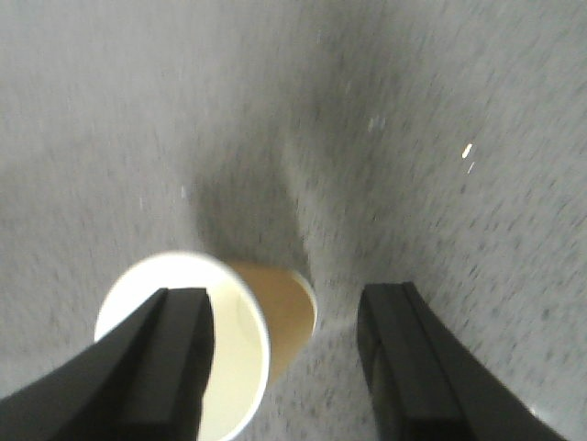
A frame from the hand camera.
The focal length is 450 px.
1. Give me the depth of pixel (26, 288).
Pixel (26, 288) has a depth from the camera of 408 millimeters.
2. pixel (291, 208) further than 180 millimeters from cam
Yep
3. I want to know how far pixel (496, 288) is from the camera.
The camera depth at pixel (496, 288) is 275 millimeters.
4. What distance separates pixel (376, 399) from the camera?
Measured from the camera, pixel (376, 399) is 93 millimeters away.
